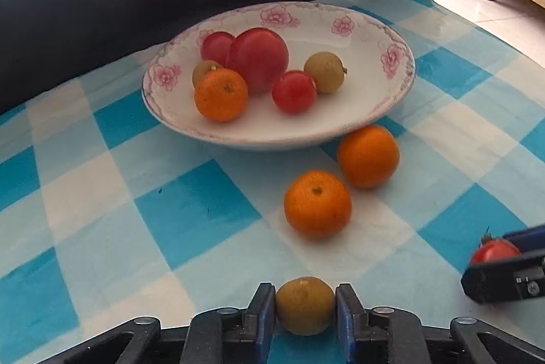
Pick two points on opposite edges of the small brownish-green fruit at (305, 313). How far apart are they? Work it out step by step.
Actual span ≈ 2.4 cm
Opposite edges: (305, 276), (305, 336)
Span in pixels = 336 - 276 = 60 px
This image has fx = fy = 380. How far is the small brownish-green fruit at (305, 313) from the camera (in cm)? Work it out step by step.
Depth = focal length · actual span / span in pixels = 380 · 2.4 / 60 = 15.2 cm
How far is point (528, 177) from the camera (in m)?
0.21
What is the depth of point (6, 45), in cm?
21.7
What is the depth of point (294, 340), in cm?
15.6
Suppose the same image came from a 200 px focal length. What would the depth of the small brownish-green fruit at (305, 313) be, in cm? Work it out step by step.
Depth = focal length · actual span / span in pixels = 200 · 2.4 / 60 = 8.0 cm
